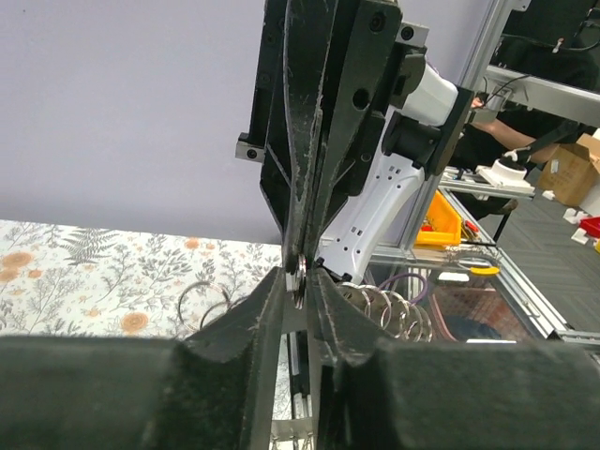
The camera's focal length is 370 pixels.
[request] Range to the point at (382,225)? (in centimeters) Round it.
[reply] 52cm
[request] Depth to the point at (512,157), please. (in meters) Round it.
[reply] 1.32m
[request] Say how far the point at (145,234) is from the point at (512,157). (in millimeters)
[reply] 1259mm
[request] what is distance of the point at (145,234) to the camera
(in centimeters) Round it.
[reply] 76cm
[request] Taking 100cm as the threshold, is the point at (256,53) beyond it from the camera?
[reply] No
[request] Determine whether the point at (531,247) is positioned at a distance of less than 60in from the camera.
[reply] No
